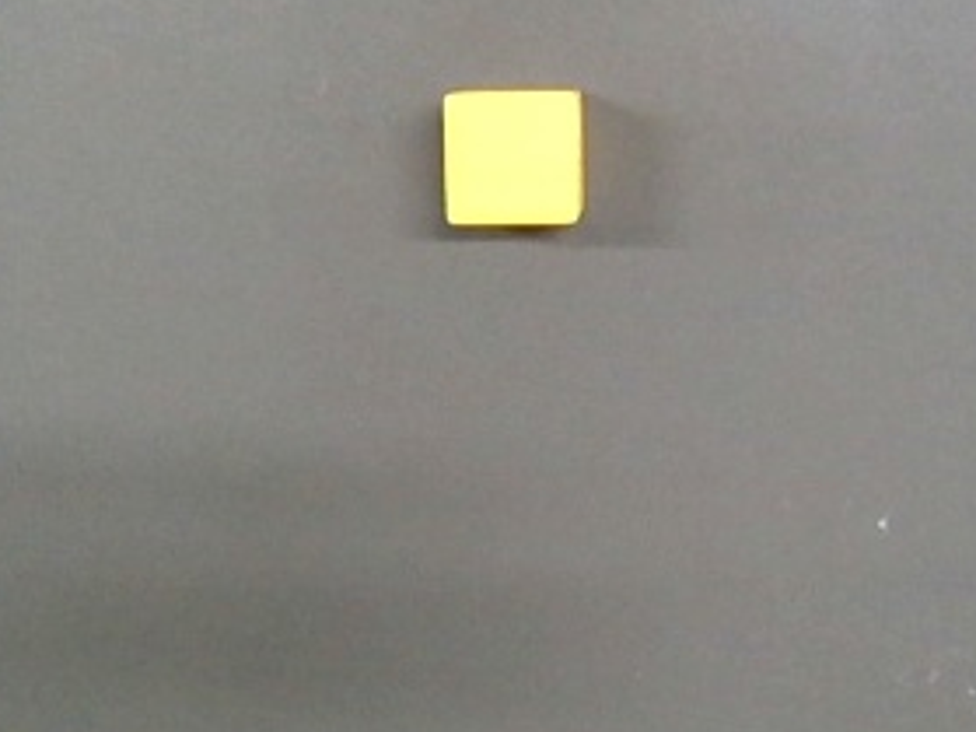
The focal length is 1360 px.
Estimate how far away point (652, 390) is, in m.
0.573
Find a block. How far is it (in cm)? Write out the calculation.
Pixel: (508, 138)
Edge pixels: (446, 157), (582, 157)
Apparent size = 582 - 446 = 136 px
True size: about 5.1 cm
Distance = focal length * true size / apparent size = 1360 * 5.1 / 136 = 51.0 cm
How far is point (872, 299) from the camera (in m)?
0.562
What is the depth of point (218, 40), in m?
0.559
